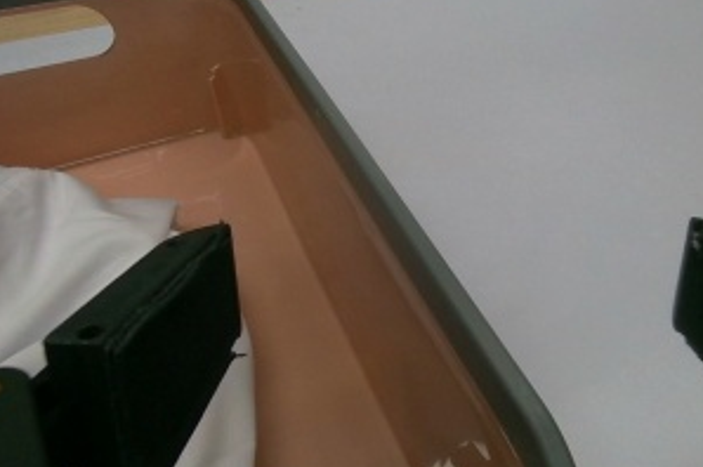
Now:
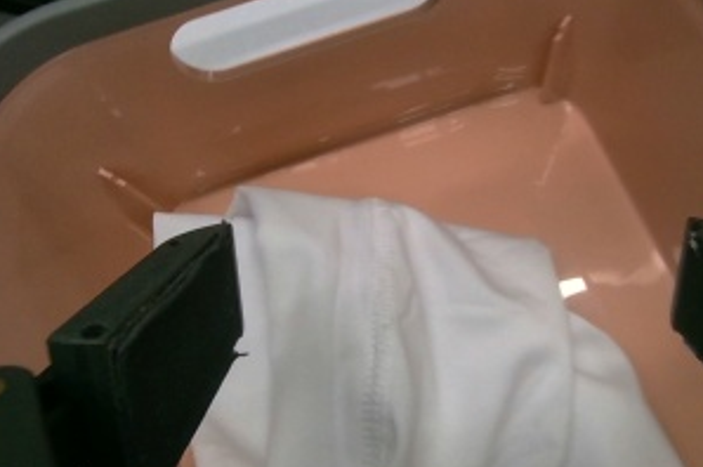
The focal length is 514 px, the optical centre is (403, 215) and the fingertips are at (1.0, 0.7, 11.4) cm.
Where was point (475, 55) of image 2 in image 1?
[158, 96]
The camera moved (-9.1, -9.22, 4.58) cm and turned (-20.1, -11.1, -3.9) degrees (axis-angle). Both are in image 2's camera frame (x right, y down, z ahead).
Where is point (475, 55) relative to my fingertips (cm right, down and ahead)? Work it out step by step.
In image 1: (158, 96)
Lens distortion: small
Without the rotation = (158, 96) rotated by (20.1, 11.1, 3.9) degrees = (259, -118)
Shift in x = 259 - 475 = -216 px
Pixels from centre = 259 - 403 = -144 px
Depth = (focal length * move right - pixels from centre * move ahead) / shift = (514 * (-9.1) - (-144) * 4.58) / (-216) = (-4677.4 - (-659.52)) / (-216) = -4017.88 / (-216) = 18.6 cm
Right of the camera = (x - centre x) * depth / focal length = (475 - 403) * 18.6 / 514 = 2.6 cm
Down from the camera = (y - centre y) * depth / focal length = (55 - 215) * 18.6 / 514 = -5.8 cm
Offset = (right, down, depth) - fingertips = (2.6, -5.8, 18.6) - (1.0, 0.7, 11.4) = (1.6, -6.5, 7.2) cm
Between the fingers? no
